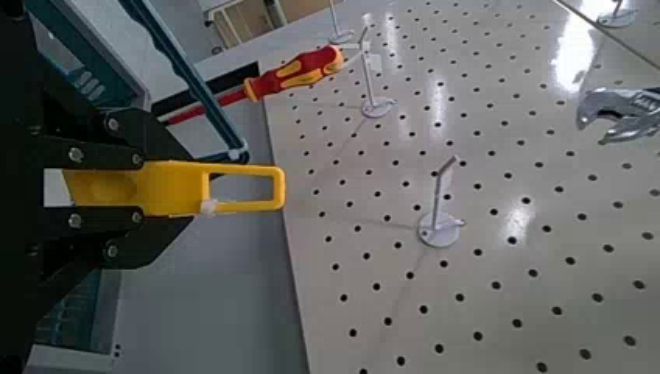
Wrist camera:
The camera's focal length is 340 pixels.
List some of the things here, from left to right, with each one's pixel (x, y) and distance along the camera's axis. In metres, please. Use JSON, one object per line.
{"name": "red yellow screwdriver", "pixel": [310, 67], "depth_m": 0.320}
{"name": "white pegboard", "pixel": [554, 267], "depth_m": 0.250}
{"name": "silver adjustable wrench", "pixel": [635, 112], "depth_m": 0.204}

